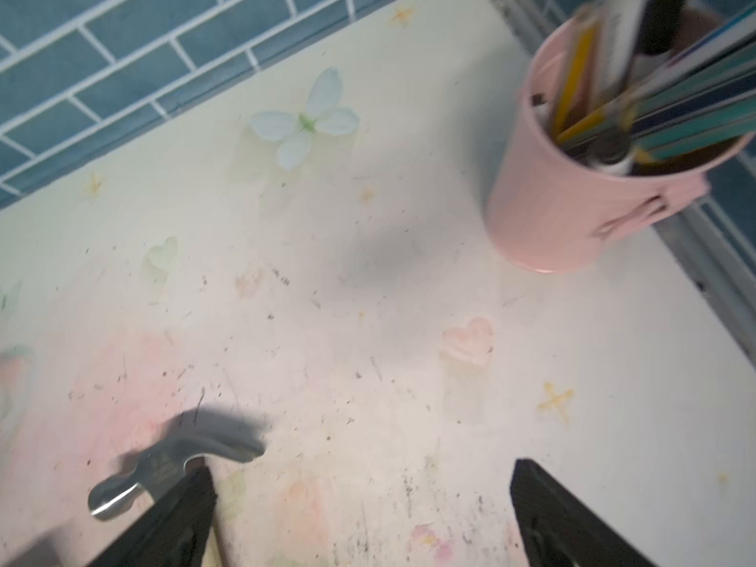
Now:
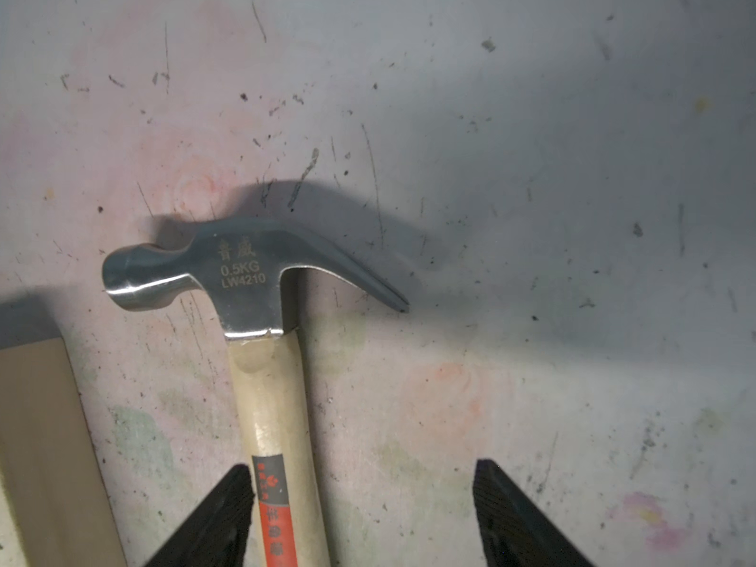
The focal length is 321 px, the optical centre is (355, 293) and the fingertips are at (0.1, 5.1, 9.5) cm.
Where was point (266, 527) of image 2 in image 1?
out of view
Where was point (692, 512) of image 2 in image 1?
[448, 526]
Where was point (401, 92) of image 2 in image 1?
[238, 348]
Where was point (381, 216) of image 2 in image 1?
[241, 411]
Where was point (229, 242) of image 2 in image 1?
[155, 457]
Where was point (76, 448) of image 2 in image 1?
out of view
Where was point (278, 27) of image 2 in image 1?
[177, 337]
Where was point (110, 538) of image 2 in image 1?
out of view
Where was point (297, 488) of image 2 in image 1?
out of view
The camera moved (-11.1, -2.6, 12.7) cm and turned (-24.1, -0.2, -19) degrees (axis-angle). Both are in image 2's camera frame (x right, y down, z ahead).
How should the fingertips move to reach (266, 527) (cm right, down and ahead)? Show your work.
Match in image 1: out of view, so can't triangulate
Depth ~ 14.1 cm
Right of the camera ~ -3.9 cm
Down from the camera ~ 9.6 cm
From the fingertips = (right, down, depth) - fingertips = (-3.9, 9.6, 14.1) - (0.1, 5.1, 9.5) = (-4.0, 4.5, 4.6) cm
Would closing now pinch that exact spot? no
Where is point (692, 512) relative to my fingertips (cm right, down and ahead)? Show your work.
Match in image 1: (448, 526)
Lens distortion: small
Corrected for the turn = (448, 526) rotated by (24.1, 0.2, 19) degrees = (386, 376)
Disparity in x = 386 - 692 = -306 px
Pixels from centre = 386 - 355 = 31 px
Depth = (focal length * move right - pixels from centre * move ahead) / disparity = (321 * (-11.1) - 31 * 12.7) / (-306) = (-3563.1 - 393.7) / (-306) = -3956.8 / (-306) = 12.9 cm
Right of the camera ~ 13.6 cm
Down from the camera ~ 8.3 cm
From the fingertips = (right, down, depth) - fingertips = (13.6, 8.3, 12.9) - (0.1, 5.1, 9.5) = (13.5, 3.2, 3.4) cm
Would closing now pinch that exact spot? no
